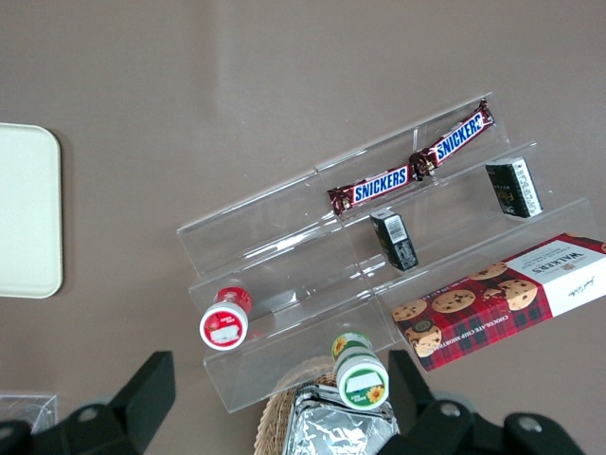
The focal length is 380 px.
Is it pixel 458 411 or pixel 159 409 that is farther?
pixel 159 409

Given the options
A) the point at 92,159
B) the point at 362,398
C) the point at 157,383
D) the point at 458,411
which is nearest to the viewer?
the point at 458,411

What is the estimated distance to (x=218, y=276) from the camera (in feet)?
1.832

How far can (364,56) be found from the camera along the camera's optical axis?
56.0cm

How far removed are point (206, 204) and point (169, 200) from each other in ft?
0.186

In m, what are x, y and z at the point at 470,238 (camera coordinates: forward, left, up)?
(0.596, -0.255, -0.022)

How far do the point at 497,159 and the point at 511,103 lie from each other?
144 millimetres

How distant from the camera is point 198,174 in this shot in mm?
568

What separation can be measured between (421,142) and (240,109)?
28.0 cm

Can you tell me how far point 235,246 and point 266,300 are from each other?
0.323 feet

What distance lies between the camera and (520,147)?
1.924 feet

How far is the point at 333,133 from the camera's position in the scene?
1.875 ft

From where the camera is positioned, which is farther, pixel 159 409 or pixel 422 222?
pixel 422 222

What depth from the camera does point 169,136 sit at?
560mm

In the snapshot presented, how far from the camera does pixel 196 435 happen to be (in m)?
0.619

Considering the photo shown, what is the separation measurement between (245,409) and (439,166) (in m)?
0.490

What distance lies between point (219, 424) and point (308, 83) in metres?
0.559

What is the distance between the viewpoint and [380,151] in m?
0.576

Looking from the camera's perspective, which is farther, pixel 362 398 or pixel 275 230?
pixel 275 230

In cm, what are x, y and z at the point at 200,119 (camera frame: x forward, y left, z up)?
(56.0, 16.2, 15.6)

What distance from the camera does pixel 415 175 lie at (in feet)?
1.685

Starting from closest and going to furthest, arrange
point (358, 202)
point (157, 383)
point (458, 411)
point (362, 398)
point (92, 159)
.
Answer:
point (458, 411) → point (157, 383) → point (362, 398) → point (358, 202) → point (92, 159)

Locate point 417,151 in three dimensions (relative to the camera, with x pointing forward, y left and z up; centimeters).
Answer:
(57.4, -16.5, 11.2)
